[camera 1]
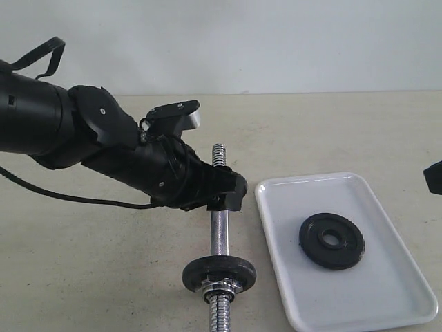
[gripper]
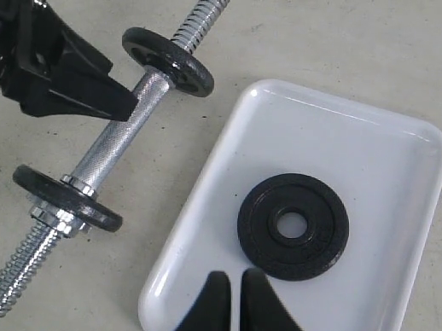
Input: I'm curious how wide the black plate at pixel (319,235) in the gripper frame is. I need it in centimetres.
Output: 9.3
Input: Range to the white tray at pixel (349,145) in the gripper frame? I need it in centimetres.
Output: 39.3
